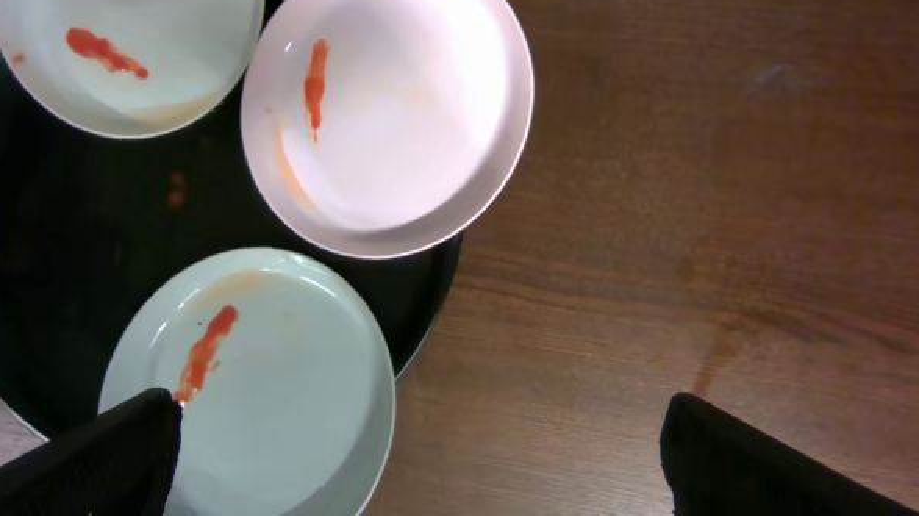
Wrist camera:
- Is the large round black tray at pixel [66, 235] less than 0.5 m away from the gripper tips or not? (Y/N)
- Y
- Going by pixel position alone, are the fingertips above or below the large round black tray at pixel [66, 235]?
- below
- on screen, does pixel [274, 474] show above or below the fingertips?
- below
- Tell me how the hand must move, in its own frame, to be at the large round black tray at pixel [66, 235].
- 0.250 m left / 0.078 m down / 0.250 m forward
